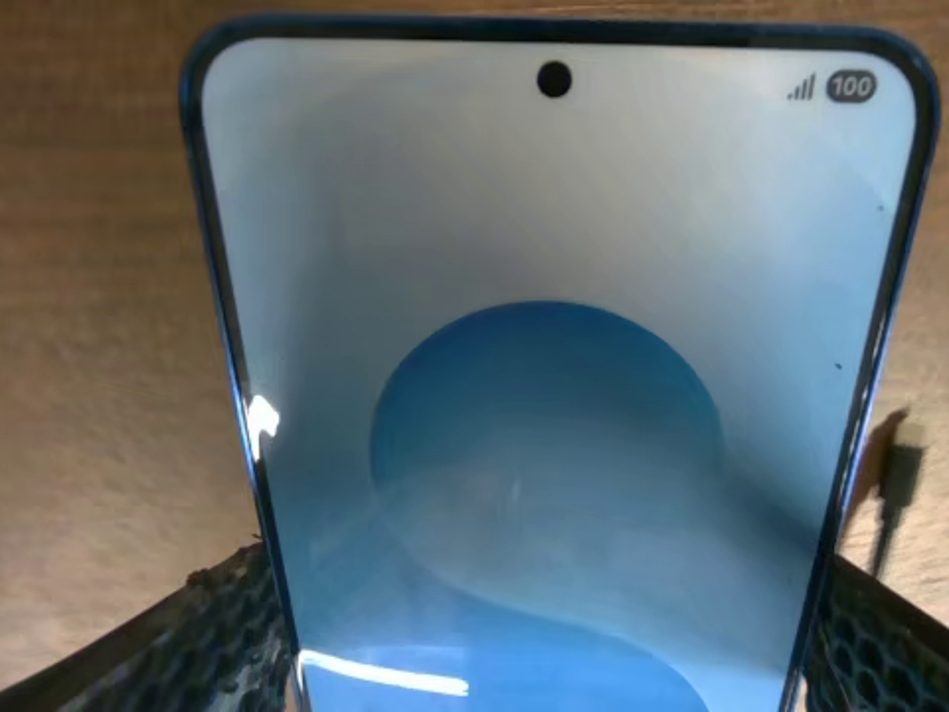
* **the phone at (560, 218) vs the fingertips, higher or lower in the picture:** higher
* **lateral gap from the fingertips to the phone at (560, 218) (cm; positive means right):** +0.1
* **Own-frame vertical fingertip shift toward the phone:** up
